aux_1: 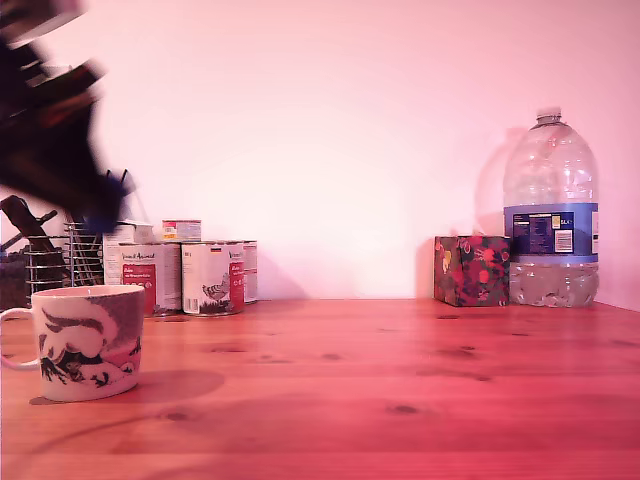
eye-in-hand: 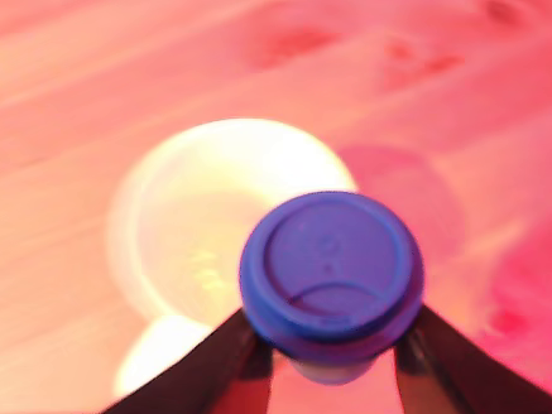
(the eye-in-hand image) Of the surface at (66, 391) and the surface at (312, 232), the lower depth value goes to the surface at (312, 232).
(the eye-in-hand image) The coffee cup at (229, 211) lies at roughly 25.8 centimetres from the camera.
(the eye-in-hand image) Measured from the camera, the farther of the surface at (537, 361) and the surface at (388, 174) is the surface at (388, 174).
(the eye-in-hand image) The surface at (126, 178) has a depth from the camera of 30.2 centimetres.
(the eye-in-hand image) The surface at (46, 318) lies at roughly 27.5 centimetres from the camera.
